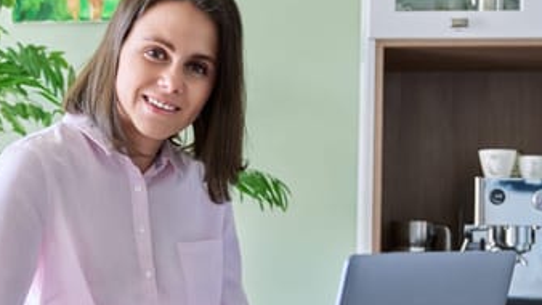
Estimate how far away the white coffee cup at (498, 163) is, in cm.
248.6
